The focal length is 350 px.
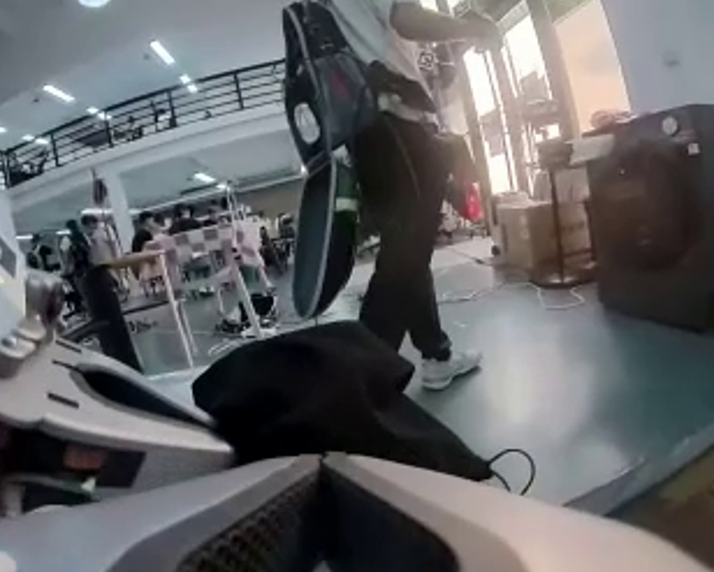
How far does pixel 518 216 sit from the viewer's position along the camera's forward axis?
7.954 ft

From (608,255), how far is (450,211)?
3268mm

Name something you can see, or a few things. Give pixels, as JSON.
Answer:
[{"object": "bag", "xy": [311, 385]}]

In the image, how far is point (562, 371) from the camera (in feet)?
3.825

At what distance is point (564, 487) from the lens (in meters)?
0.689

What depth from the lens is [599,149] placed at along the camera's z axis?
1.347 m

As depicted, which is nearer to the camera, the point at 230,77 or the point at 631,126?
the point at 631,126

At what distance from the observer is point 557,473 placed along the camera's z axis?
0.738 m

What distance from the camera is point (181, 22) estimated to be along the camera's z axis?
4.864 metres

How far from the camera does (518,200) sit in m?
2.708

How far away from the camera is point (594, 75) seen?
224.1 centimetres

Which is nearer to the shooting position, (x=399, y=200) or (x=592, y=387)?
(x=399, y=200)

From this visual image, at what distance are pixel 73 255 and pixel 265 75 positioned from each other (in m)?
4.333

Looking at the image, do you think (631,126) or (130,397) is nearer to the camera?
(130,397)

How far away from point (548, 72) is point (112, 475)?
3658 mm

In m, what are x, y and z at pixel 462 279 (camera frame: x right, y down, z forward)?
(0.809, -0.052, 2.661)

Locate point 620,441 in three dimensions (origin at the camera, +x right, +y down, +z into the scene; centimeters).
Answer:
(69.1, 40.0, 77.3)

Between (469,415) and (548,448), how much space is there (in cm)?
26.8
